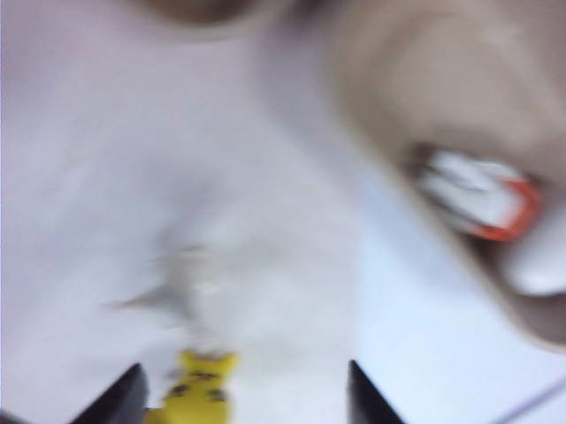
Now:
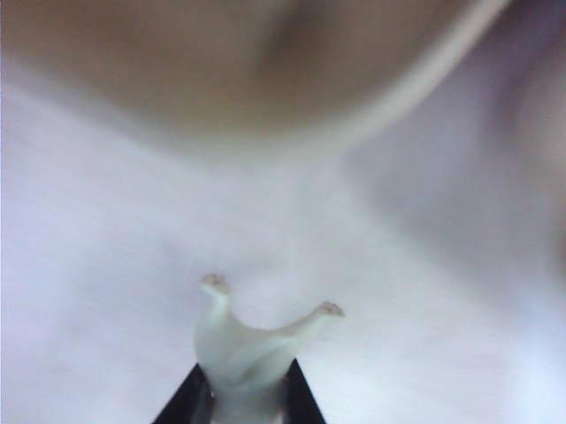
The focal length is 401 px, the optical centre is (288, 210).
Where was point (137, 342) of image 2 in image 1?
[115, 182]
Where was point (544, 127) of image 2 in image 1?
[399, 76]
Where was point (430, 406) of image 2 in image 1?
[311, 267]
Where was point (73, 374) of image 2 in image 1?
[65, 199]
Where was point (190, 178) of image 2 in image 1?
[171, 69]
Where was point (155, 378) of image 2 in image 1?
[123, 212]
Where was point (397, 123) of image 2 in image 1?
[309, 56]
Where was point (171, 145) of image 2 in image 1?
[162, 43]
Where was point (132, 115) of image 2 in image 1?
[140, 18]
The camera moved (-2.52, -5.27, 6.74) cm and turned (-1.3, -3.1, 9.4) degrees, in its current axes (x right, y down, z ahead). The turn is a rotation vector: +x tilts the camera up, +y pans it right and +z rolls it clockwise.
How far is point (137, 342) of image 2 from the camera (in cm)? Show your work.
Match in image 1: (115, 182)
Lens distortion: small
Without the rotation = (115, 182) rotated by (1.3, 3.1, -9.4) degrees = (137, 200)
Disparity in y = 200 - 342 = -142 px
Pixels from centre = 200 - 210 = -10 px
Depth = (focal length * move down - pixels from centre * move ahead) / disparity = (401 * (-5.27) - (-10) * 6.74) / (-142) = (-2113.27 - (-67.4)) / (-142) = -2045.87 / (-142) = 14.4 cm
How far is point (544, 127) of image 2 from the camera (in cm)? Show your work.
Match in image 1: (399, 76)
Lens distortion: small
Without the rotation = (399, 76) rotated by (1.3, 3.1, -9.4) degrees = (399, 45)
Disparity in x = 399 - 544 = -145 px
Pixels from centre = 399 - 288 = 111 px
Depth = (focal length * move right - pixels from centre * move ahead) / disparity = (401 * (-2.52) - 111 * 6.74) / (-145) = (-1010.52 - 748.14) / (-145) = -1758.66 / (-145) = 12.1 cm
